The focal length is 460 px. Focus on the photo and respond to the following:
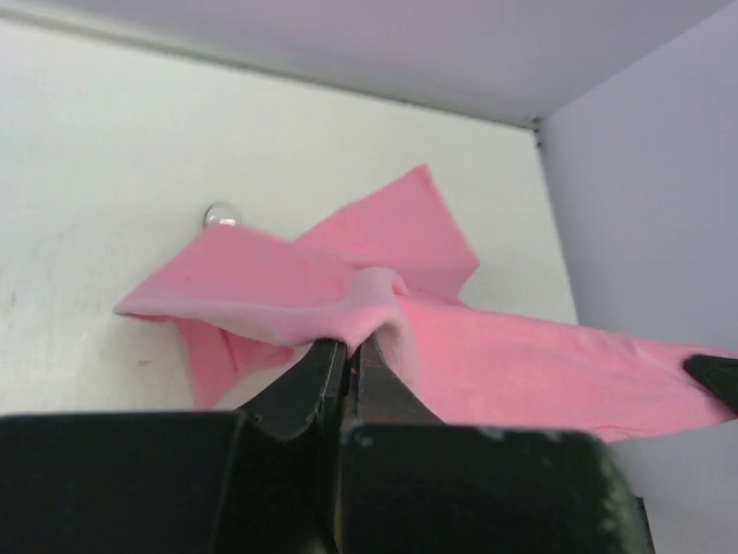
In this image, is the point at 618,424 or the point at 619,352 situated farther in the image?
the point at 619,352

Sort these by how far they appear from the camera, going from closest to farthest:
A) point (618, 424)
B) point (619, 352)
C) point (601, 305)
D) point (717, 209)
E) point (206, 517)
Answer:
point (206, 517)
point (618, 424)
point (619, 352)
point (717, 209)
point (601, 305)

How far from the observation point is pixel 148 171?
0.49 meters

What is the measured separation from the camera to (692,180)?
69.6cm

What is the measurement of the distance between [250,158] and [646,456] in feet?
2.63

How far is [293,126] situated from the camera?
60.3 centimetres

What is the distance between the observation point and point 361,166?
64.7cm

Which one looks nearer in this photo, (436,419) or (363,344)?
(436,419)

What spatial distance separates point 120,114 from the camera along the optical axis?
489mm

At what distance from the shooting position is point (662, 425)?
0.987 feet

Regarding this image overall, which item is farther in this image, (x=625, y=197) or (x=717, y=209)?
(x=625, y=197)

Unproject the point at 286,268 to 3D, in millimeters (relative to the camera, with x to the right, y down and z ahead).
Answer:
(-96, -17, 547)

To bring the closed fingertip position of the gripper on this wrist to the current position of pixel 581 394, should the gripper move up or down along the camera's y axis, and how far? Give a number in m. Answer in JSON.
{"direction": "down", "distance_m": 0.061}

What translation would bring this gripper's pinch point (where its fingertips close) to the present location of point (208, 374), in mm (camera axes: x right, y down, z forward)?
(-160, 79, 323)

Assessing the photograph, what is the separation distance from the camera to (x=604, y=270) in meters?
0.82

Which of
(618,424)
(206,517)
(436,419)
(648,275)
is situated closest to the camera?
(206,517)

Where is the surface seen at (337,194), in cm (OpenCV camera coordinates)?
(-4.0, -11.8, 61.5)

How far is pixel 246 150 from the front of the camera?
21.96 inches

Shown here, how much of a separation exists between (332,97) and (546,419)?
526 millimetres

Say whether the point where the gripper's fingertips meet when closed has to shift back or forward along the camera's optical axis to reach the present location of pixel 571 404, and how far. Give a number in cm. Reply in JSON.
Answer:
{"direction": "forward", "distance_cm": 16.0}

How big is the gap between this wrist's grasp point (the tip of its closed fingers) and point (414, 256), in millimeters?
518

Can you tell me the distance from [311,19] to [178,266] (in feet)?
1.09

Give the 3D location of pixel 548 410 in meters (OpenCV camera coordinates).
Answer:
(0.123, 0.087, 0.306)

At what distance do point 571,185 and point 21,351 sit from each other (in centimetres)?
87.9

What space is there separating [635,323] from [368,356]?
0.81 meters

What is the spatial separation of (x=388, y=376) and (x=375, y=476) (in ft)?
0.22

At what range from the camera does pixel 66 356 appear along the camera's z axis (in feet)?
1.36
